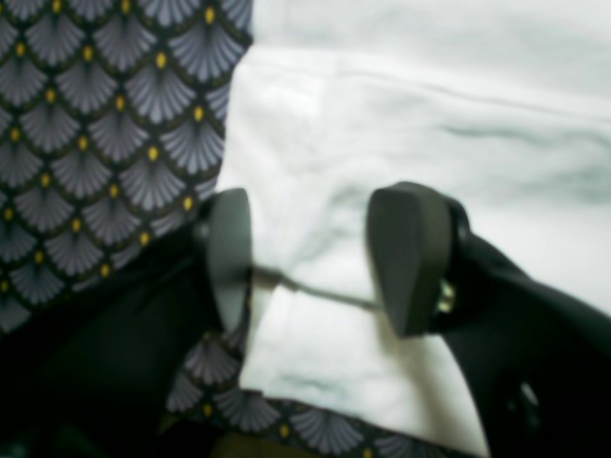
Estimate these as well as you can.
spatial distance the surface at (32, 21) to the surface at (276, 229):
6.3 in
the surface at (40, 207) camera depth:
7.0 in
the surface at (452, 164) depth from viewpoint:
4.8 in
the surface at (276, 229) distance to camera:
5.2 in
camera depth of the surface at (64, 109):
6.7 in
